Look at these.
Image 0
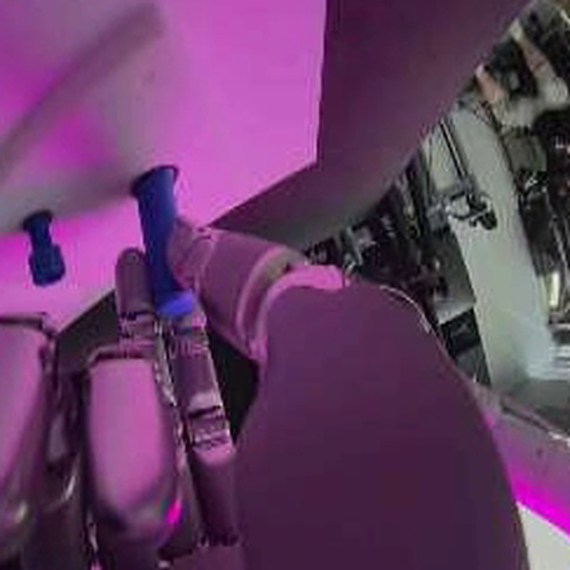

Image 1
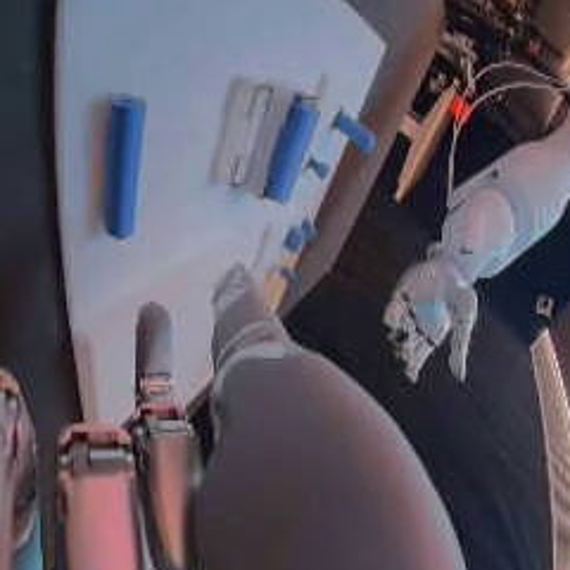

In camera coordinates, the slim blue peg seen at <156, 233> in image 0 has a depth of 12 centimeters.
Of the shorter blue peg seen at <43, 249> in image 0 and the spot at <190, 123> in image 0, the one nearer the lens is the shorter blue peg seen at <43, 249> in image 0.
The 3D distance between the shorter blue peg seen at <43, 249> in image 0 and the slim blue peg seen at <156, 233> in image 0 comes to 4 centimeters.
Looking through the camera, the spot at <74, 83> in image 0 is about 7 centimeters away.
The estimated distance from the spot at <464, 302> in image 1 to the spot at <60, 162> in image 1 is 45 centimeters.
